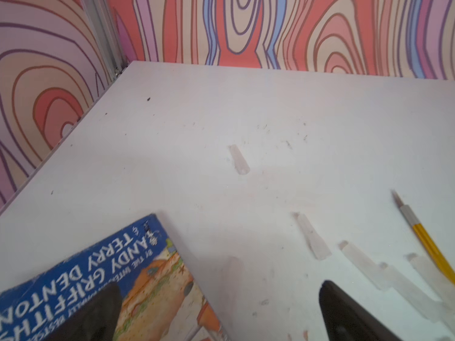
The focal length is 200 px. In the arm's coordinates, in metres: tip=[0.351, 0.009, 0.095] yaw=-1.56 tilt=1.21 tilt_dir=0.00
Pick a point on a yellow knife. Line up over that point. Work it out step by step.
Yellow knife: pixel (437, 252)
Going straight down, the gripper lands at: (217, 319)
Error right in the picture ≈ 0.202 m
Error up in the picture ≈ 0.051 m
Picture right, in the arm's axes = (cos(yaw), sin(yaw)) = (cos(-1.56), sin(-1.56)) = (0.011, -1.000)
Picture up, in the arm's axes = (-sin(yaw), cos(yaw)) = (1.000, 0.011)
Move = error right × picture right + error up × picture up = 0.202 × (0.011, -1.000) + 0.051 × (1.000, 0.011) = (0.053, -0.201) m
New position = tip + move = (0.351, 0.009) + (0.053, -0.201) = (0.404, -0.192) m
Distance to move = √(0.053² + (-0.201)²) = 0.208 m
Lined up to begin with (within 0.02 m)? 0.208 ≥ 0.02, so no
